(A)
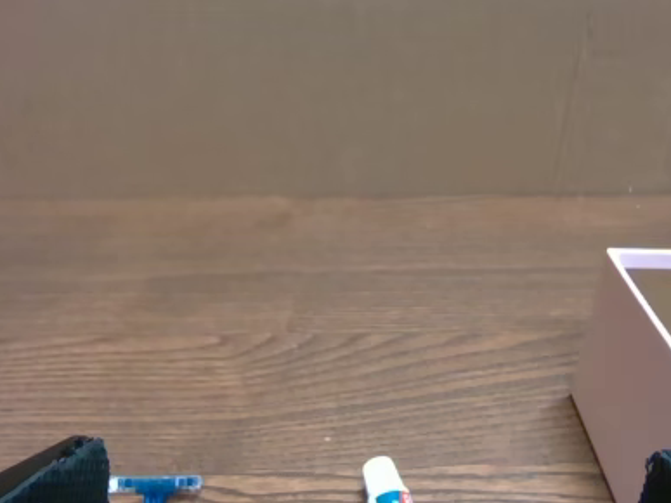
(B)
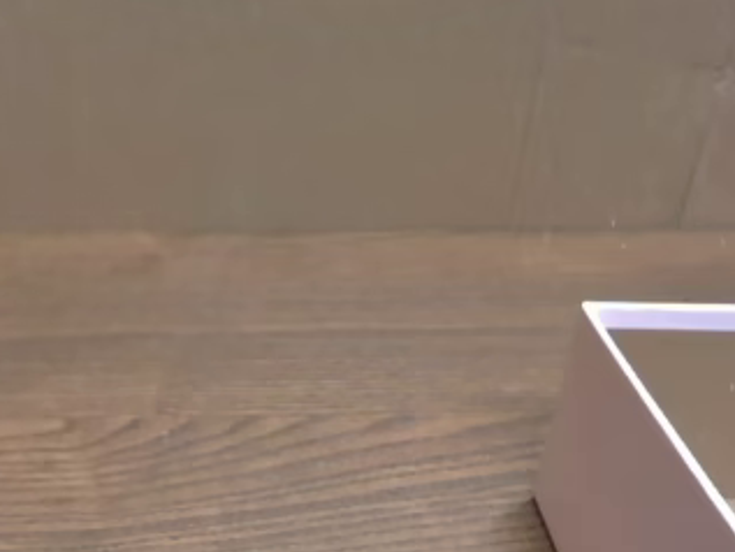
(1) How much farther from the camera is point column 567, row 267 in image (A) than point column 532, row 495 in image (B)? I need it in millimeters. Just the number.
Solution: 114
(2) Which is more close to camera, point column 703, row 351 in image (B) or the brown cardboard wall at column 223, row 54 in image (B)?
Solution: point column 703, row 351 in image (B)
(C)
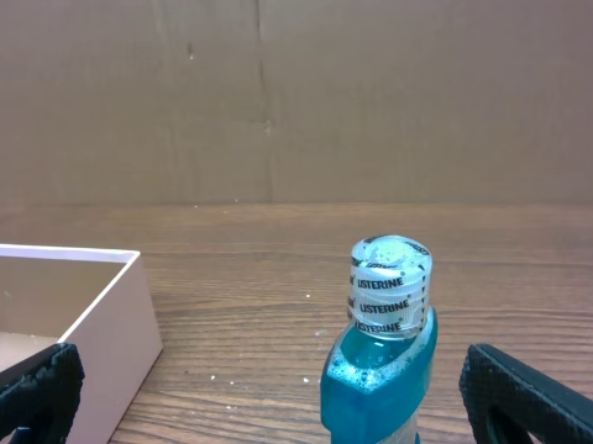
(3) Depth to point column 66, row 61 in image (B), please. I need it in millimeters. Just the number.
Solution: 521
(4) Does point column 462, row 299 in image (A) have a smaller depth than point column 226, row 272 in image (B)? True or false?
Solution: true
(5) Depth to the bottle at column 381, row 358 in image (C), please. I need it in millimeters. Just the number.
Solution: 159
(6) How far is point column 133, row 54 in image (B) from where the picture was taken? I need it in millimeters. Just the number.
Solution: 527
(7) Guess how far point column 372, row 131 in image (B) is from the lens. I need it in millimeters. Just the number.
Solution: 584
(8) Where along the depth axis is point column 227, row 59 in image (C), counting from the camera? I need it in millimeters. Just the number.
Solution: 543
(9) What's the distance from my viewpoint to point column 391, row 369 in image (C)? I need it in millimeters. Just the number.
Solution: 158
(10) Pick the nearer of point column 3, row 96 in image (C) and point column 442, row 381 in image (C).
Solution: point column 442, row 381 in image (C)
